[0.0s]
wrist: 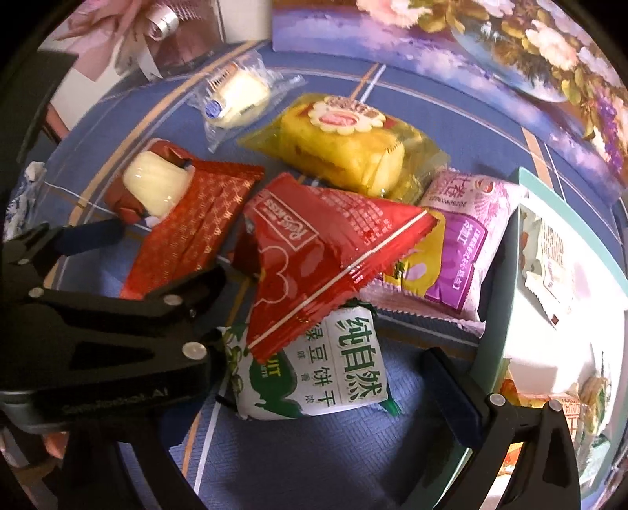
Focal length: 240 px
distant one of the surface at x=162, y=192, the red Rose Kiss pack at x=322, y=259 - The surface at x=162, y=192
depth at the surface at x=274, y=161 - 14.6 cm
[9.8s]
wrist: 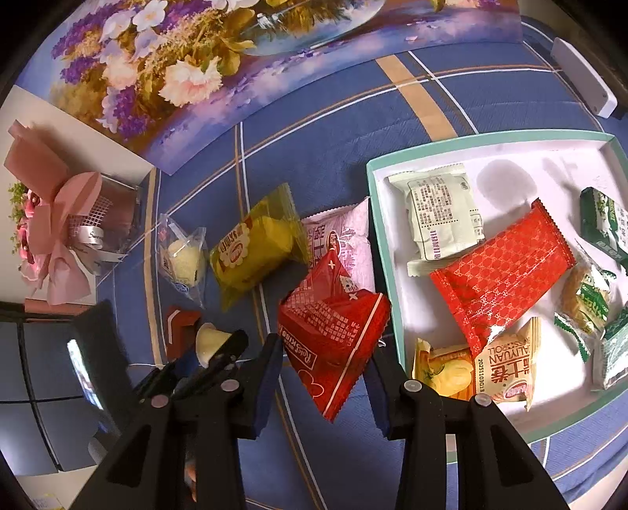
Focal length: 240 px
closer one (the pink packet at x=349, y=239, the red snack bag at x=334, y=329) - The red snack bag
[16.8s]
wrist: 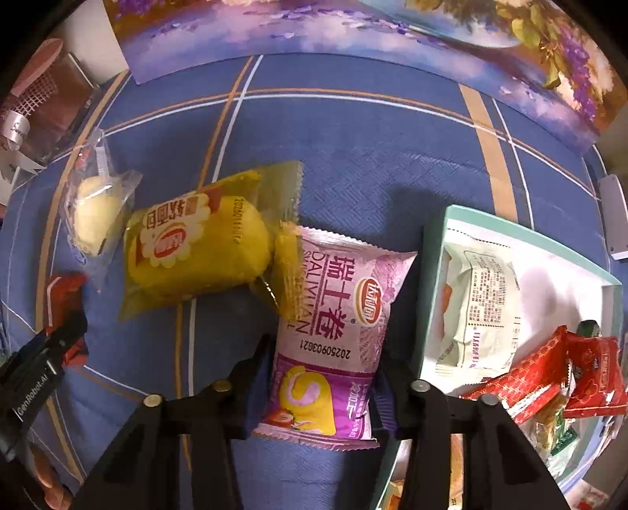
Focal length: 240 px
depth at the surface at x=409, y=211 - 13.3 cm
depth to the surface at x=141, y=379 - 12.1 cm
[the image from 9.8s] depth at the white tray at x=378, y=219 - 15.7 cm
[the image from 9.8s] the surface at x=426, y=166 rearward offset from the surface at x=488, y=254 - 3.4 cm
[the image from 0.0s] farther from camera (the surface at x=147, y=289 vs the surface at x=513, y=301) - The surface at x=147, y=289
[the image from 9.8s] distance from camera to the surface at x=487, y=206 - 14.6 cm
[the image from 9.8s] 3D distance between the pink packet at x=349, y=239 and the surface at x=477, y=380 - 12.2 cm
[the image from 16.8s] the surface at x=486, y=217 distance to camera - 10.2 cm
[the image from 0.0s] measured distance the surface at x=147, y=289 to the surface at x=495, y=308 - 19.2 cm
